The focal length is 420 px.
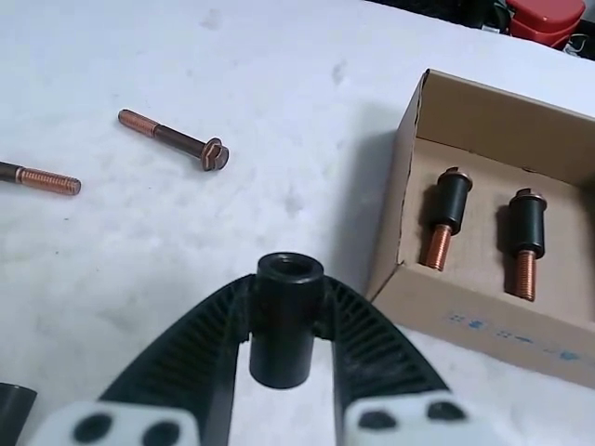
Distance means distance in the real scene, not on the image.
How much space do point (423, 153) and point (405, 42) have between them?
0.129 metres

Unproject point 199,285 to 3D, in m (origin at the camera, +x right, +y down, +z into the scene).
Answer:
(-0.052, 0.030, 0.203)

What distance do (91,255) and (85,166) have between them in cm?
5.8

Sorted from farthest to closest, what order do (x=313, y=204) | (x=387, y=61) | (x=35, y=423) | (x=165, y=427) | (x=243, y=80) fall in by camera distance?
(x=387, y=61) → (x=243, y=80) → (x=313, y=204) → (x=35, y=423) → (x=165, y=427)

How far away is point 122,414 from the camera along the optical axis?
0.074 meters

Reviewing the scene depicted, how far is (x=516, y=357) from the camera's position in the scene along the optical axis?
19.7 cm

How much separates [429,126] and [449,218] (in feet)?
0.249

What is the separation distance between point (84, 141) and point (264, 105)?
0.112 metres

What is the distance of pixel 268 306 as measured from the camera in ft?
0.398

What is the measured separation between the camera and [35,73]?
0.885 feet

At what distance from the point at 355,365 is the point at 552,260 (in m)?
0.200

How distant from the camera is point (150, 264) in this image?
206 millimetres

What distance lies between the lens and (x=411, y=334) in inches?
8.04

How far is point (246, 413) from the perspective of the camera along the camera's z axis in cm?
17.5

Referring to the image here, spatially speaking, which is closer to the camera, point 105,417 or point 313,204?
point 105,417

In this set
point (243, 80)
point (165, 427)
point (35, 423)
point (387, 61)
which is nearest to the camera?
point (165, 427)

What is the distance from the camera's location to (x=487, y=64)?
0.350m

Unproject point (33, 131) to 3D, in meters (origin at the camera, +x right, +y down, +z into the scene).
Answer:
(-0.157, -0.053, 0.242)

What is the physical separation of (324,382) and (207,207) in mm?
109

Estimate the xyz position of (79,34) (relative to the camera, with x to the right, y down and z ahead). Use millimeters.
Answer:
(-161, -134, 298)

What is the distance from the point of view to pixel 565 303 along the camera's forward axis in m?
0.228

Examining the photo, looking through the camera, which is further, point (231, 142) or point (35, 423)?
point (231, 142)

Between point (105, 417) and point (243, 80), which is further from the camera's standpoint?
point (243, 80)
